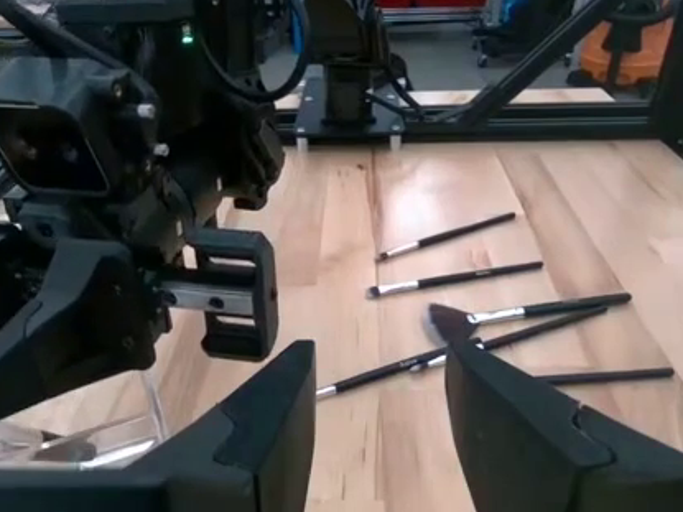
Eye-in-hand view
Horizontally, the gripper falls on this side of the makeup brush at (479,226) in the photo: left
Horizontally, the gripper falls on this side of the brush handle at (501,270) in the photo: left
